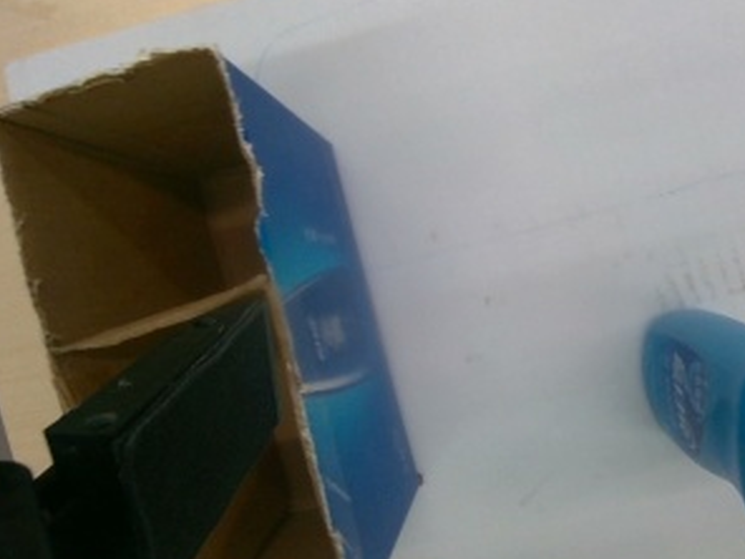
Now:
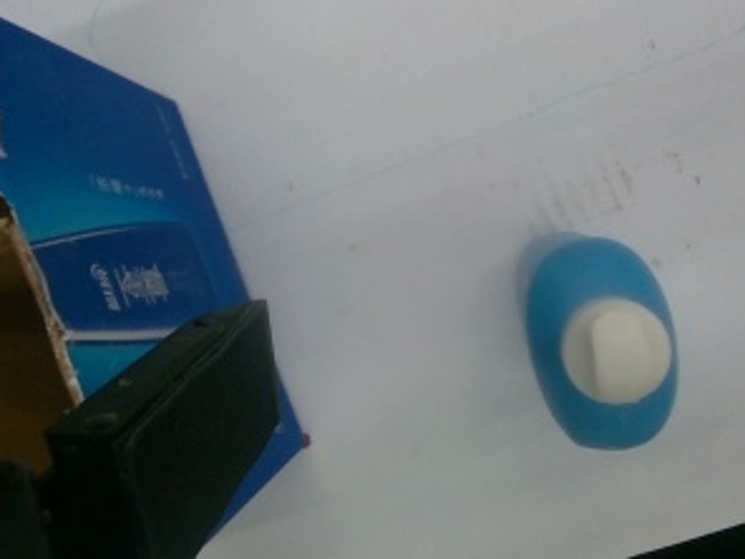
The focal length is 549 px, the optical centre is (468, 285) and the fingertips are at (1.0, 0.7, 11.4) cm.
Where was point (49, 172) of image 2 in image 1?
[285, 227]
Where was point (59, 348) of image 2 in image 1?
[296, 400]
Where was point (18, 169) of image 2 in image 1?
[272, 227]
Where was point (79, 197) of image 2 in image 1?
[299, 249]
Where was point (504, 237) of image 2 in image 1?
[633, 306]
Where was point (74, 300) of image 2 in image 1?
[303, 353]
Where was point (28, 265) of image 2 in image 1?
[281, 320]
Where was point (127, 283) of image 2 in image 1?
[325, 332]
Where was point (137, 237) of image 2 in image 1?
[326, 285]
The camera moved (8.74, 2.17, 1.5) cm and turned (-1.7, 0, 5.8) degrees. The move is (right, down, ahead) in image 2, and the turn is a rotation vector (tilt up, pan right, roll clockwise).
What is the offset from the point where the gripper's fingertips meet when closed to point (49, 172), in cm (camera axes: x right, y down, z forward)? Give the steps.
Same point in image 1: (285, 227)
Lens distortion: small
Corrected for the turn = (285, 227) rotated by (1.7, 0, -5.8) degrees = (279, 229)
Shift in x = 279 - 49 = 230 px
Pixels from centre = 279 - 468 = -189 px
Depth = (focal length · move right - pixels from centre · move ahead) / shift = (549 · 8.74 - (-189) · 1.5) / 230 = (4798.26 - (-283.5)) / 230 = 5081.76 / 230 = 22.1 cm
Right of the camera ≈ -17.1 cm
Down from the camera ≈ -4.6 cm
Offset = (right, down, depth) - fingertips = (-17.1, -4.6, 22.1) - (1.0, 0.7, 11.4) = (-18.1, -5.3, 10.7) cm
Would closing now pinch that exact spot? no
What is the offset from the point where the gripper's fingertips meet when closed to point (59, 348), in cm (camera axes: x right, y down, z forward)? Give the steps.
Same point in image 1: (296, 400)
Lens distortion: small
Corrected for the turn = (296, 400) rotated by (1.7, 0, -5.8) degrees = (309, 400)
Shift in x = 309 - 59 = 250 px
Pixels from centre = 309 - 468 = -159 px
Depth = (focal length · move right - pixels from centre · move ahead) / shift = (549 · 8.74 - (-159) · 1.5) / 250 = (4798.26 - (-238.5)) / 250 = 5036.76 / 250 = 20.1 cm
Right of the camera ≈ -15.2 cm
Down from the camera ≈ 2.3 cm
Offset = (right, down, depth) - fingertips = (-15.2, 2.3, 20.1) - (1.0, 0.7, 11.4) = (-16.2, 1.6, 8.7) cm
Would closing now pinch that exact spot? no
